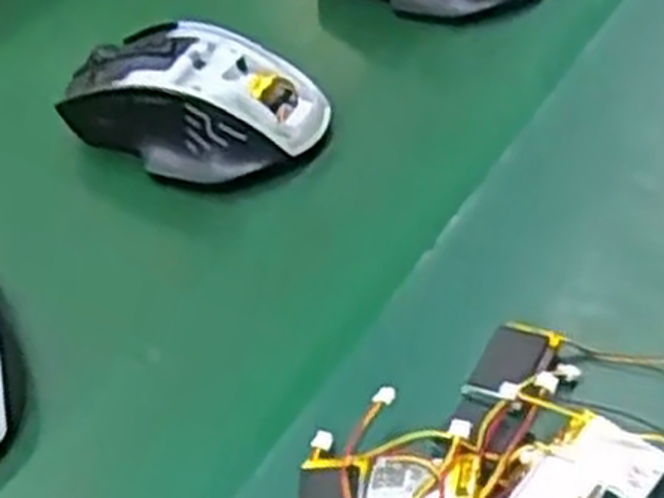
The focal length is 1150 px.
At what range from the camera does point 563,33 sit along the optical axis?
51.6 centimetres

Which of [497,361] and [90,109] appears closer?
[497,361]

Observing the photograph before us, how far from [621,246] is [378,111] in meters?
0.133

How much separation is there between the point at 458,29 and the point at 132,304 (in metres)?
0.205

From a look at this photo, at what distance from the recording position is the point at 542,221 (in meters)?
0.404

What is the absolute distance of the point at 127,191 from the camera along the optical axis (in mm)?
466

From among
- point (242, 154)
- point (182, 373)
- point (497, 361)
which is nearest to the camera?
point (497, 361)

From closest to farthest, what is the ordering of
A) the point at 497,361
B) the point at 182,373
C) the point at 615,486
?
the point at 615,486
the point at 497,361
the point at 182,373

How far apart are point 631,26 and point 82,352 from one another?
26.8 centimetres

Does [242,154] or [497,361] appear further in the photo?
[242,154]

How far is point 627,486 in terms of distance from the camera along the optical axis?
1.044 feet

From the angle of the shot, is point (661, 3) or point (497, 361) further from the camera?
point (661, 3)

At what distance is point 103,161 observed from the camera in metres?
0.483

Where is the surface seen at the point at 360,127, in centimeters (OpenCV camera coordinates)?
(1.2, -5.1, 47.7)

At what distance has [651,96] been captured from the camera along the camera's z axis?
0.450 metres

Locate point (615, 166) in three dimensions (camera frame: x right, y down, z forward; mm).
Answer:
(104, -30, 418)

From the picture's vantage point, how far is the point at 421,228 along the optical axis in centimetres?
44.6

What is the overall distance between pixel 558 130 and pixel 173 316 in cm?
16.1

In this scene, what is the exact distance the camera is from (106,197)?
1.528 ft

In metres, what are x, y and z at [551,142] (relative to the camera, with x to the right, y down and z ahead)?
(0.082, -0.040, 0.430)

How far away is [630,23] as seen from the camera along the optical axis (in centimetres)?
49.5

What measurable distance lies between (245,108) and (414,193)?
2.96 inches
